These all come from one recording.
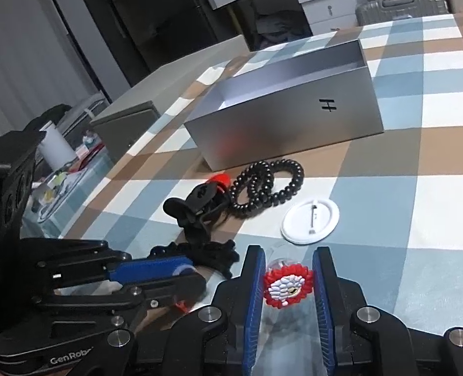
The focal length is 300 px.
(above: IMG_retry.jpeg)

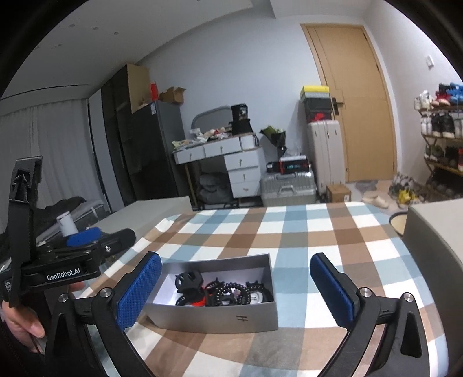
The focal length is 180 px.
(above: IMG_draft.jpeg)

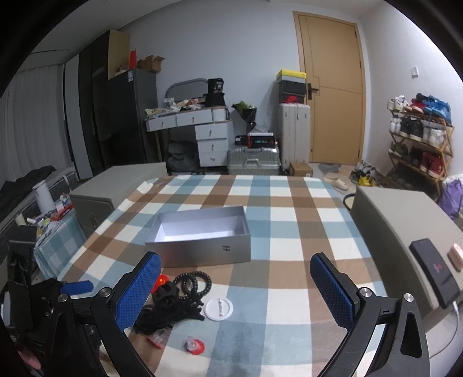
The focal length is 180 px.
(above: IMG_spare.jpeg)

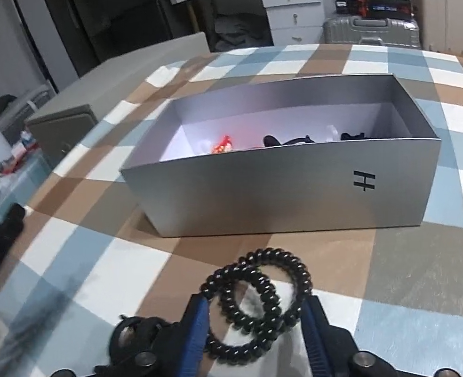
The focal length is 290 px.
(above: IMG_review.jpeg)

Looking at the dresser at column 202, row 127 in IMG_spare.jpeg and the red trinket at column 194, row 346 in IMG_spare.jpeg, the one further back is the dresser.
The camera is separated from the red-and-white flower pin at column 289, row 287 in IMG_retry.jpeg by 11.8 centimeters.
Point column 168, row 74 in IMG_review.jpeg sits 53.6 centimeters from the camera.
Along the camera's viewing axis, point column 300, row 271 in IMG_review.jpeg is 14.8 centimeters out.
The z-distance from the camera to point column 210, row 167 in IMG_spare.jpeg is 198.2 centimeters.
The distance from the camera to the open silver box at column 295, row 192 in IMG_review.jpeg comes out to 15.6 centimeters.
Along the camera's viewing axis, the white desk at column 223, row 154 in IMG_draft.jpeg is 174.4 centimeters out.
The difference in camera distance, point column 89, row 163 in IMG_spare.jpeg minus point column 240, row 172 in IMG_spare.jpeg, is 51.4 centimeters.
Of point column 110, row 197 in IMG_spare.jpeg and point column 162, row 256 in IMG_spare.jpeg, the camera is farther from point column 110, row 197 in IMG_spare.jpeg.
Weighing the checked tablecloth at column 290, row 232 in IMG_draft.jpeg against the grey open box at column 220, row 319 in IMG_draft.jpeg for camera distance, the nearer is the grey open box.
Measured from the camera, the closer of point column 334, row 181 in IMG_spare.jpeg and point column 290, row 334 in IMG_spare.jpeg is point column 290, row 334 in IMG_spare.jpeg.
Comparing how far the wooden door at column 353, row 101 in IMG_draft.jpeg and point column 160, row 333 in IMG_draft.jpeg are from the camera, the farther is the wooden door at column 353, row 101 in IMG_draft.jpeg.
